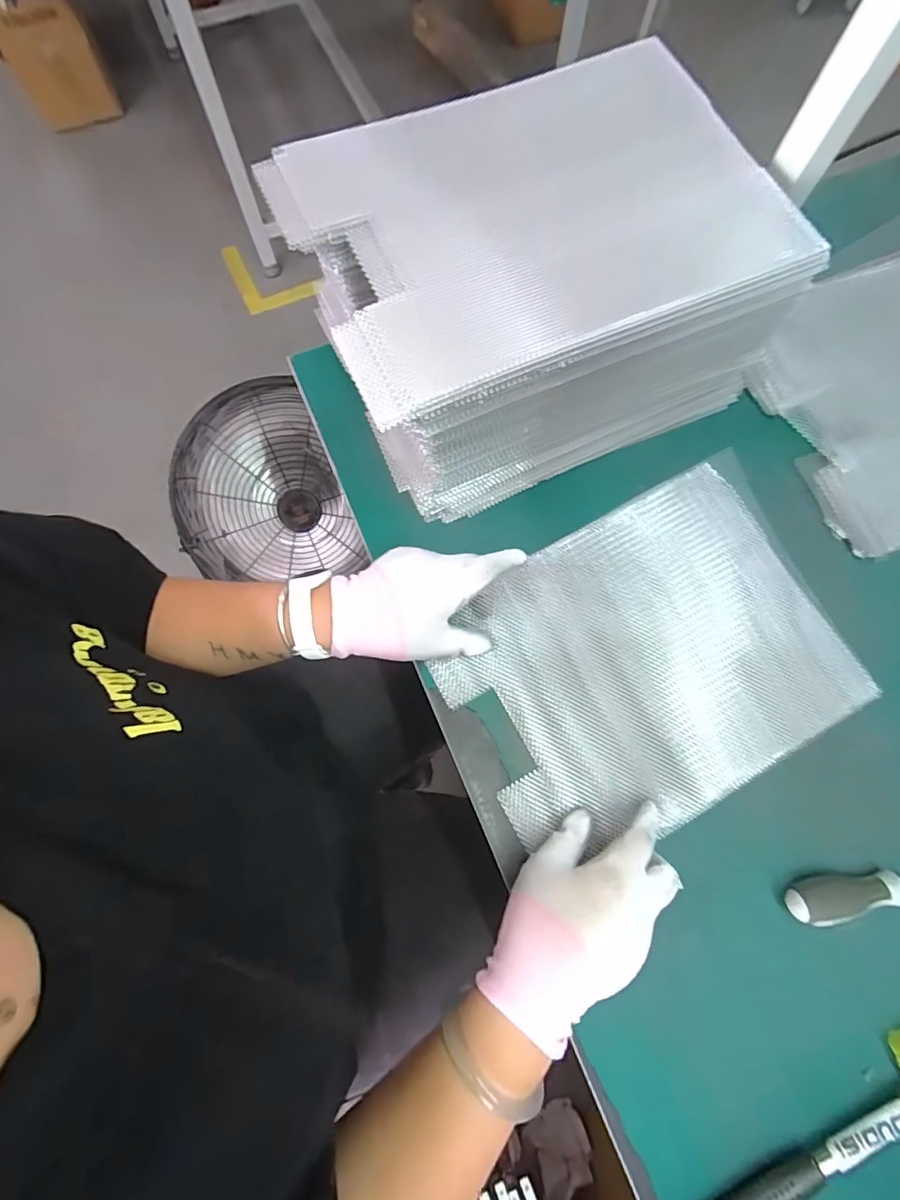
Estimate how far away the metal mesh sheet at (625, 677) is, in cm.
42.4
